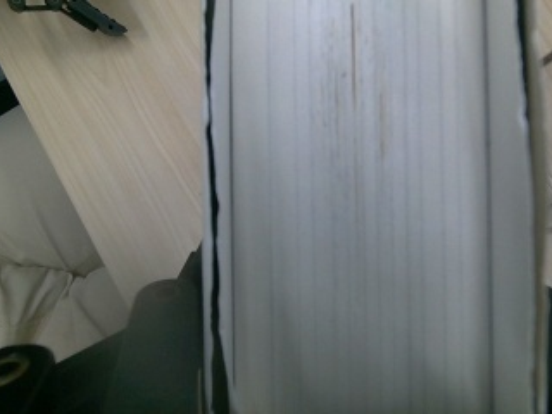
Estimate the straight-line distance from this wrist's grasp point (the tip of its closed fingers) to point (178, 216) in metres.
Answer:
0.19

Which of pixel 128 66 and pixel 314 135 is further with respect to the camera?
pixel 128 66

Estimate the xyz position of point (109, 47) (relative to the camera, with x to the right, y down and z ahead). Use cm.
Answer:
(-13.2, -12.7, 30.0)

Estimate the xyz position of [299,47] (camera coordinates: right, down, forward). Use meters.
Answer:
(0.004, -0.027, 0.063)

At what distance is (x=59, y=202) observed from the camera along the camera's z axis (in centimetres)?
37.0

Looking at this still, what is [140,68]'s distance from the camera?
0.970ft

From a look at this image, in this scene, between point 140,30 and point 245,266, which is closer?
point 245,266

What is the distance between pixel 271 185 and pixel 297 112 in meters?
0.01

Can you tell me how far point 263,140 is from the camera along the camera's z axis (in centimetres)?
6.4

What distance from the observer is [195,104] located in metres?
0.29

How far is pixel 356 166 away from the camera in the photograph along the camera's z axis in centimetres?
6.2

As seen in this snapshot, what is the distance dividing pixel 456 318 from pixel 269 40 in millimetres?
55

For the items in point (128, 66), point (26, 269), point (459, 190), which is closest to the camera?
point (459, 190)

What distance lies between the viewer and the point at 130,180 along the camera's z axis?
0.954 feet

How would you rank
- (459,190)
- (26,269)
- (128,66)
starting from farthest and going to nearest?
(26,269) → (128,66) → (459,190)

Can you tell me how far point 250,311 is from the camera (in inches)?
2.57

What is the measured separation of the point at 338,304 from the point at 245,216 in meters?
0.02

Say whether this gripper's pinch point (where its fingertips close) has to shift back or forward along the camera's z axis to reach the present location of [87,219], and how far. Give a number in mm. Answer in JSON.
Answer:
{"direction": "forward", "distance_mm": 182}

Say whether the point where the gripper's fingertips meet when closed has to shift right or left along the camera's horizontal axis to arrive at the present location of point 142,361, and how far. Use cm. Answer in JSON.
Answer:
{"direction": "left", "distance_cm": 3.4}

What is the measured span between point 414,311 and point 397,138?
0.03m

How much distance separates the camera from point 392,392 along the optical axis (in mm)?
62

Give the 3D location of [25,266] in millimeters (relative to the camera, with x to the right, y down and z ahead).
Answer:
(-249, 59, 379)

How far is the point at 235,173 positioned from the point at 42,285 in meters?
0.39

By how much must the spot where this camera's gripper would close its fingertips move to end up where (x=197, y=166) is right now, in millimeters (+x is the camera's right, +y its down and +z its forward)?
(-71, -37, 172)

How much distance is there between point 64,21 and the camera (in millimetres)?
307

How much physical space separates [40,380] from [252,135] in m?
0.05

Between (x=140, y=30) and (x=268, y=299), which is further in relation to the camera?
(x=140, y=30)
